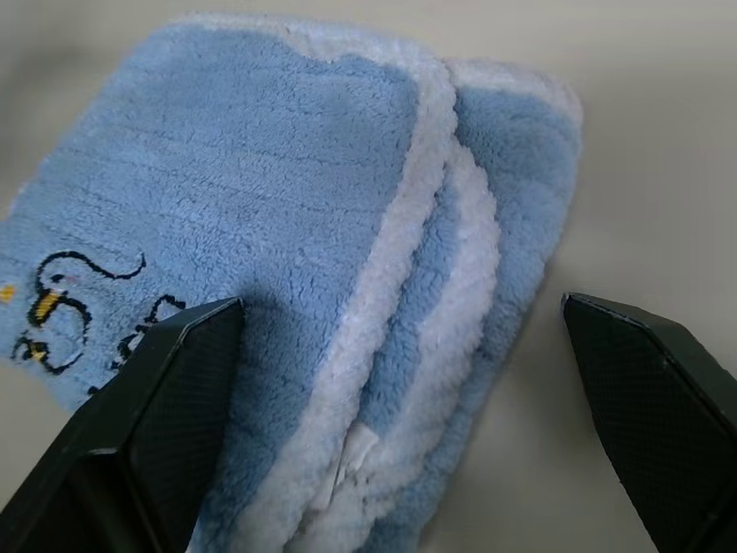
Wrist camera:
Could you figure out which of the spot at pixel (363,326) and the spot at pixel (204,265) is farther away?
(1) the spot at pixel (363,326)
(2) the spot at pixel (204,265)
2
Could you figure out which of the spot at pixel (96,217) and the spot at pixel (301,346) is farther away?
(1) the spot at pixel (301,346)
(2) the spot at pixel (96,217)
2
How far away from the viewer does the spot at pixel (621,361) sit?
(1) 12.4 cm
(2) 20.3 cm
(3) 7.6 cm
3
Estimate the camera's range to the spot at pixel (261,432).
(1) 8.6 cm
(2) 18.3 cm
1
How far off is the spot at pixel (373,240) from whoever took this picture?
(1) 16.6 cm
(2) 51.0 cm
(3) 9.5 cm
(4) 29.1 cm
3
